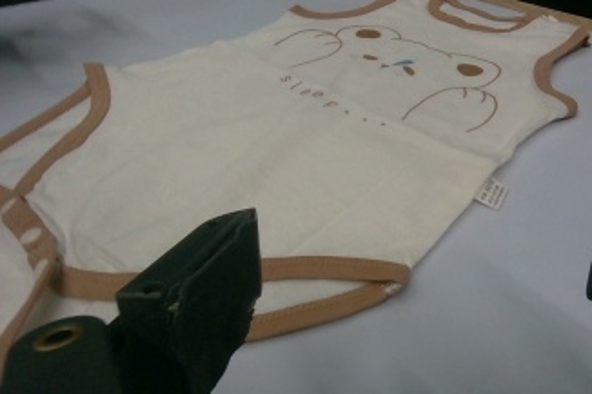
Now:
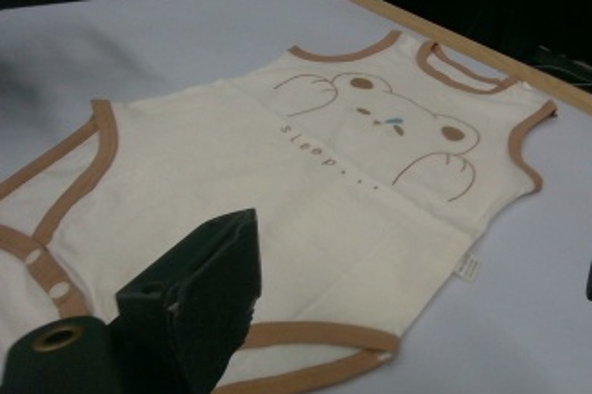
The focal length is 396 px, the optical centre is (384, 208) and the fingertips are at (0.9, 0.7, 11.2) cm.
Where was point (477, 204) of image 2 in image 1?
[501, 132]
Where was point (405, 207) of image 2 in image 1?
[417, 140]
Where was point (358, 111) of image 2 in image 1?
[364, 58]
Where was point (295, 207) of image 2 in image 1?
[292, 148]
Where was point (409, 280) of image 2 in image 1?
[422, 209]
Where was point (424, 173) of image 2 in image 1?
[438, 107]
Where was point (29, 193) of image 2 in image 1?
[17, 152]
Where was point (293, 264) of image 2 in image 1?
[288, 201]
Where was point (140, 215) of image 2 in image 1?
[126, 164]
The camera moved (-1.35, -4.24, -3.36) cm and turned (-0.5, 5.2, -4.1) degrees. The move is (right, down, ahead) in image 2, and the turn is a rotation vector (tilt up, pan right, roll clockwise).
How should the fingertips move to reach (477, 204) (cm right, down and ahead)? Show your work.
In image 1: (501, 132)
Lens distortion: small
With the camera's turn undone = (501, 132) rotated by (0.5, -5.2, 4.1) degrees = (468, 137)
Disparity in y = 137 - 204 = -67 px
Pixels from centre = 137 - 208 = -71 px
Depth = (focal length * move down - pixels from centre * move ahead) / disparity = (396 * (-4.24) - (-71) * (-3.36)) / (-67) = (-1679.04 - 238.56) / (-67) = -1917.6 / (-67) = 28.6 cm
Right of the camera = (x - centre x) * depth / focal length = (477 - 384) * 28.6 / 396 = 6.7 cm
Down from the camera = (y - centre y) * depth / focal length = (204 - 208) * 28.6 / 396 = -0.3 cm
From the fingertips = (right, down, depth) - fingertips = (6.7, -0.3, 28.6) - (0.9, 0.7, 11.2) = (5.8, -1.0, 17.4) cm
Between the fingers? no
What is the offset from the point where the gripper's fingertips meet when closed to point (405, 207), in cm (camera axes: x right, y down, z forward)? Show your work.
In image 1: (417, 140)
Lens distortion: small
With the camera's turn undone = (417, 140) rotated by (0.5, -5.2, 4.1) degrees = (386, 138)
Disparity in y = 138 - 207 = -69 px
Pixels from centre = 138 - 208 = -70 px
Depth = (focal length * move down - pixels from centre * move ahead) / disparity = (396 * (-4.24) - (-70) * (-3.36)) / (-69) = (-1679.04 - 235.2) / (-69) = -1914.24 / (-69) = 27.7 cm
Right of the camera = (x - centre x) * depth / focal length = (405 - 384) * 27.7 / 396 = 1.5 cm
Down from the camera = (y - centre y) * depth / focal length = (207 - 208) * 27.7 / 396 = -0.1 cm
From the fingertips = (right, down, depth) - fingertips = (1.5, -0.1, 27.7) - (0.9, 0.7, 11.2) = (0.6, -0.8, 16.5) cm
Between the fingers? no
